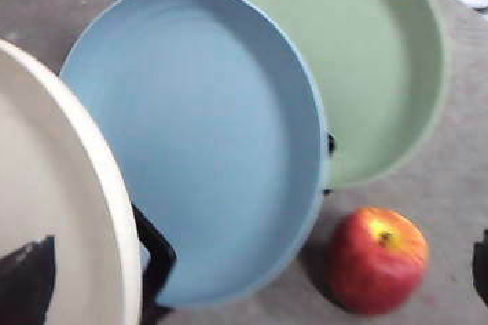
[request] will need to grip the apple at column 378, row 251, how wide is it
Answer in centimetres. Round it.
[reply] 7 cm.
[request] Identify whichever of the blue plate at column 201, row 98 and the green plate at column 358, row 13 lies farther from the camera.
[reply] The green plate.
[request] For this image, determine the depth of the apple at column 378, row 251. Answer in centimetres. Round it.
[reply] 44 cm.
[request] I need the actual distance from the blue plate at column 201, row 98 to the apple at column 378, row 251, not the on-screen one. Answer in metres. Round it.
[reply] 0.16 m.
